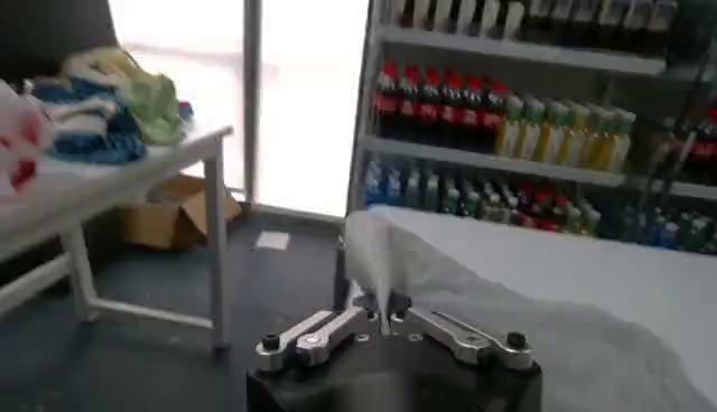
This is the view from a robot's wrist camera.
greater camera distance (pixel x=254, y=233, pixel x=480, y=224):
Pixel x=254, y=233.
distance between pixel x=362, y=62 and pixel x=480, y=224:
0.75m.
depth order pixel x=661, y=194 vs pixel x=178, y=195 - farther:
Pixel x=178, y=195.
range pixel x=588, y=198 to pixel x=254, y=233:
1.59m.
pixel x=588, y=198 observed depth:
1.42m.
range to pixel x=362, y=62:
1.11m.
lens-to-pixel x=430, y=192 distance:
1.33m.
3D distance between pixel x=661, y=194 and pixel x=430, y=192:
0.71m.
